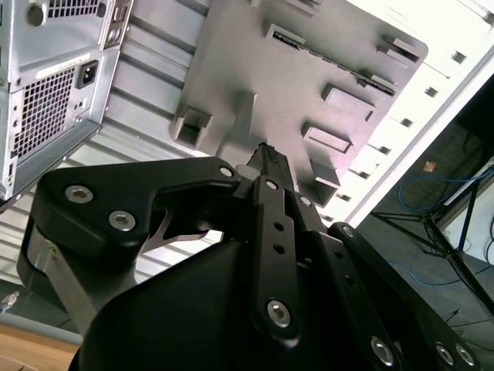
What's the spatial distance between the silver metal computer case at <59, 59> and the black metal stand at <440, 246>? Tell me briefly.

roughly 1350 millimeters

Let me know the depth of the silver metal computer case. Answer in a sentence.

That's 211 millimeters.

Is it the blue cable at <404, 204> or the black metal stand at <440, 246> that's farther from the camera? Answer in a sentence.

It would be the blue cable.

